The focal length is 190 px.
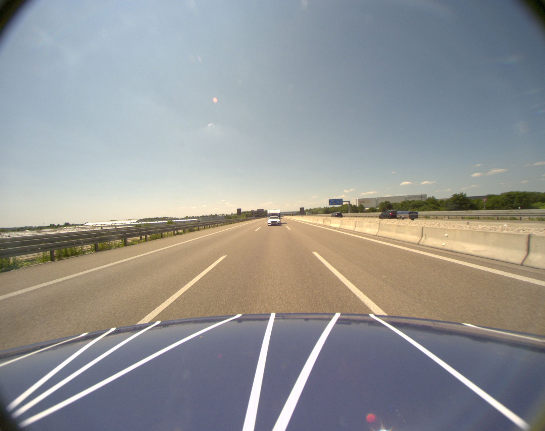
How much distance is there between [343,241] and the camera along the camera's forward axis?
1082 cm

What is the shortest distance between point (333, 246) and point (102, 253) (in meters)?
12.2

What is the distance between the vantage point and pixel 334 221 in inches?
834

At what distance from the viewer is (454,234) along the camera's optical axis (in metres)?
6.89

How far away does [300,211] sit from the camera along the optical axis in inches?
2188

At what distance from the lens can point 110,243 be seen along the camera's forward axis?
10779 millimetres

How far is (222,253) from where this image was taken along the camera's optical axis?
8.77 metres

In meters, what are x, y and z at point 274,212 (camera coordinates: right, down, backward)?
(0.09, -0.96, -33.80)

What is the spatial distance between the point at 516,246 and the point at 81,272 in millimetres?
12988

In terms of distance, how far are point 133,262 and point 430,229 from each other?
42.4 ft

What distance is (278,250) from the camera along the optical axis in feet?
29.4

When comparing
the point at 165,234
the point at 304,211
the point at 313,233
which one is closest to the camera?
the point at 313,233

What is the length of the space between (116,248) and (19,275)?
5.74 m

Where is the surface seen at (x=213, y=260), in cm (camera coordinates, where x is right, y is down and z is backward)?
(-235, 164, -742)

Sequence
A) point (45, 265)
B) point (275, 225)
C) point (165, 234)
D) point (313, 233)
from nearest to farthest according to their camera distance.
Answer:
point (45, 265)
point (313, 233)
point (165, 234)
point (275, 225)

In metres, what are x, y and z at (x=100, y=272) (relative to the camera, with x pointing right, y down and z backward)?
(-5.69, 1.79, -6.29)

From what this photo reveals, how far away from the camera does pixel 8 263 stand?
7245 millimetres

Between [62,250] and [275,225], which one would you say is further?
[275,225]

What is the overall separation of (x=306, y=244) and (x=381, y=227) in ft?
16.6

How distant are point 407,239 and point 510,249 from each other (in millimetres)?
4009

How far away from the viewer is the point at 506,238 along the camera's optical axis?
5325 millimetres

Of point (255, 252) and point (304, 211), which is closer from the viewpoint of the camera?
point (255, 252)

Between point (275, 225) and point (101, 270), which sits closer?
point (101, 270)
